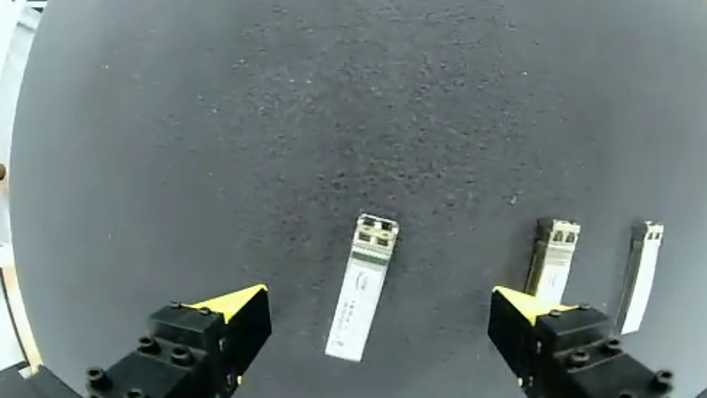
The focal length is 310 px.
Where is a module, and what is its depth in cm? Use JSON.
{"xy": [360, 308], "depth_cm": 10.2}
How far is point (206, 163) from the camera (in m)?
0.112
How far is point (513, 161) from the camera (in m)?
0.111
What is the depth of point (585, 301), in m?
0.107
